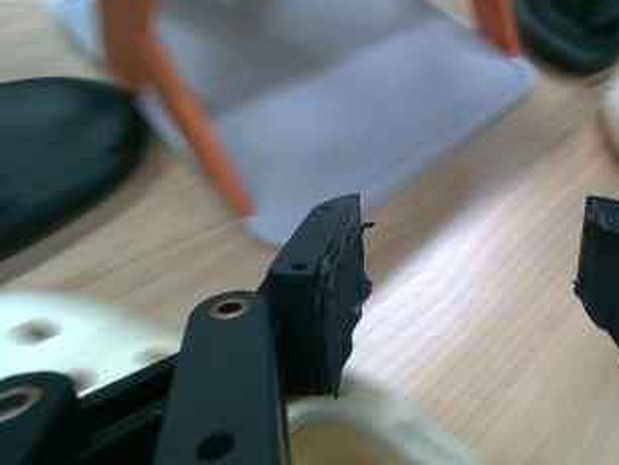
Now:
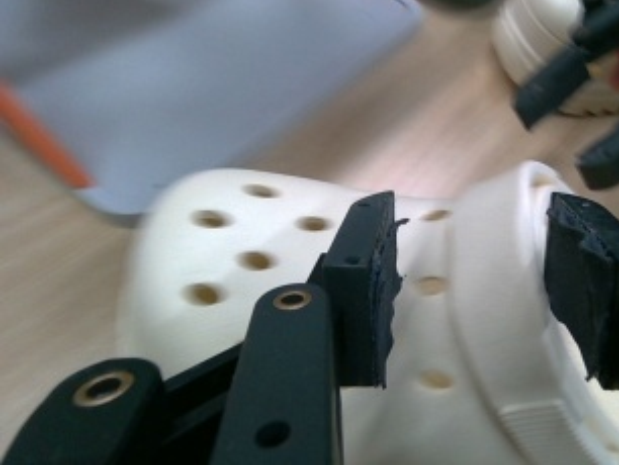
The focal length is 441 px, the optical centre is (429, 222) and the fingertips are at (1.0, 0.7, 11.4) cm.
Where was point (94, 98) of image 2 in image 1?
[258, 135]
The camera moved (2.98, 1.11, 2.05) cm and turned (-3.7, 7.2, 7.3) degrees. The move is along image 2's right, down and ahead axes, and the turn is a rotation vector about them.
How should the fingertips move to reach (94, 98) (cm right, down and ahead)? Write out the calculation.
Match in image 1: (258, 135)
Lens distortion: small
Corrected for the turn = (258, 135) rotated by (3.7, -7.2, -7.3) degrees = (175, 127)
Disparity in x = 175 - 94 = 81 px
Pixels from centre = 175 - 429 = -254 px
Depth = (focal length * move right - pixels from centre * move ahead) / disparity = (441 * 2.98 - (-254) * 2.05) / 81 = (1314.18 - (-520.7)) / 81 = 1834.88 / 81 = 22.7 cm
Right of the camera ≈ -17.5 cm
Down from the camera ≈ -6.5 cm
From the fingertips = (right, down, depth) - fingertips = (-17.5, -6.5, 22.7) - (1.0, 0.7, 11.4) = (-18.5, -7.2, 11.3) cm
Would the fingertips close on that exact spot? no
